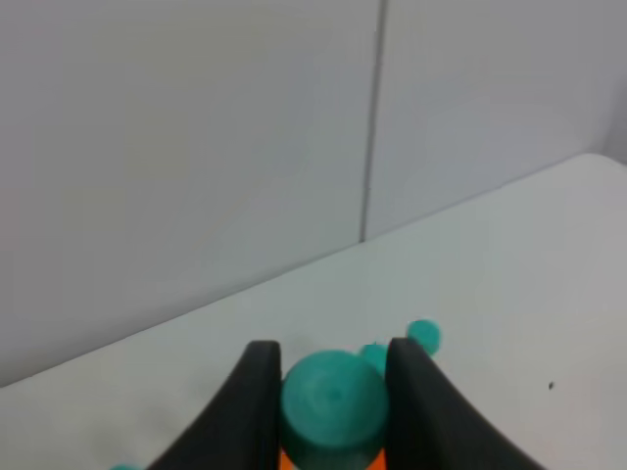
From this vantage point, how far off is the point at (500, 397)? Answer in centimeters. 48.1 centimeters.
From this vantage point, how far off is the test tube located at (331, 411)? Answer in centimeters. 10.6 centimeters.
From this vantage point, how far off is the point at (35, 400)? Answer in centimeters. 47.7 centimeters.
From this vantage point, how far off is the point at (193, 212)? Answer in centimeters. 49.5 centimeters.
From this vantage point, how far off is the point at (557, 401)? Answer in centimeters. 47.6 centimeters.
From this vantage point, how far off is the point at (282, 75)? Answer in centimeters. 45.8 centimeters.
